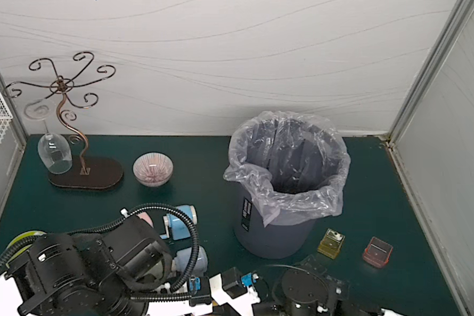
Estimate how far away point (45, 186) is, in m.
1.112
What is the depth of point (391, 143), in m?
1.266
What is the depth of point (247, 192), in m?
0.803
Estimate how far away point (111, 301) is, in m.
0.477
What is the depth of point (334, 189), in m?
0.754
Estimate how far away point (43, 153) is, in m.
0.905
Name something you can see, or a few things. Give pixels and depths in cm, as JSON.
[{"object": "red transparent shavings tray", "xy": [377, 253], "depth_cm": 97.5}, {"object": "yellow transparent shavings tray", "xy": [331, 243], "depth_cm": 99.5}, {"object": "clear plastic bin liner", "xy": [289, 165], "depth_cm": 97.3}, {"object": "dark oval glass rack", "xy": [104, 173], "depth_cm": 113.3}, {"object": "grey trash bin", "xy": [254, 240], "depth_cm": 98.0}, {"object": "striped ceramic bowl", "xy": [152, 169], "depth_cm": 113.5}]
